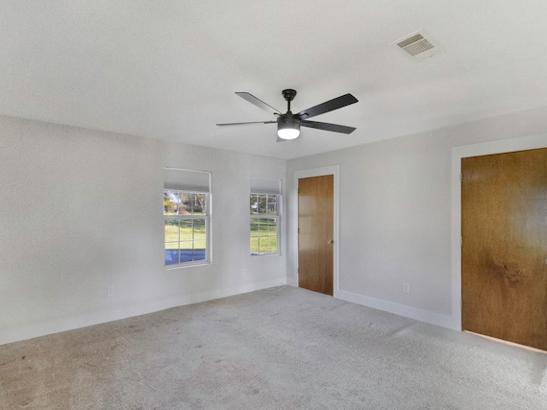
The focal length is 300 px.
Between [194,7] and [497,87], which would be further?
[497,87]

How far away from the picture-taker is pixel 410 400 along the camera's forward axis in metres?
2.24

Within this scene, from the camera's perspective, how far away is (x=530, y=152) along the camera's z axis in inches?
124

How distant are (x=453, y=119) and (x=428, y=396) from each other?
9.09ft

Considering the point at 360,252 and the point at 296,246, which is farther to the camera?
the point at 296,246

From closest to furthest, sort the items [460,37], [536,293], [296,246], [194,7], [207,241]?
[194,7]
[460,37]
[536,293]
[207,241]
[296,246]

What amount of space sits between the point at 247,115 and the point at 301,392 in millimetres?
2574

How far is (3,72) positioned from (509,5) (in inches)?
128

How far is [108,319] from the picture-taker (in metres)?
3.72

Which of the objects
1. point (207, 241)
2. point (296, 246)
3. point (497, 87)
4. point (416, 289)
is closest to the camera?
point (497, 87)

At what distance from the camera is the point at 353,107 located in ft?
9.77

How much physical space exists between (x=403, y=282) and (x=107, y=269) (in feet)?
12.7

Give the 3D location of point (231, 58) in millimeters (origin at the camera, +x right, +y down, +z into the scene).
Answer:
(-289, -995, 2037)

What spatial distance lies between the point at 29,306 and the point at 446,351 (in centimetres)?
438

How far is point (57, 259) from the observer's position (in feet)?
11.1

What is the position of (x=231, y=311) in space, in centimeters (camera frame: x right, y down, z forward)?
(-58, 146, 412)

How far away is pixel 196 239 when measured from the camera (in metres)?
4.66

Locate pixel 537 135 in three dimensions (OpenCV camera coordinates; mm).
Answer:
(2623, -688, 3090)

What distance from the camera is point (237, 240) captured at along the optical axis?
506cm

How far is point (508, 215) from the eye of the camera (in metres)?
3.26

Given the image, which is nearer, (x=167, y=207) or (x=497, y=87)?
(x=497, y=87)

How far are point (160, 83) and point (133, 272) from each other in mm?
2623

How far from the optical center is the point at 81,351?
2.91 m
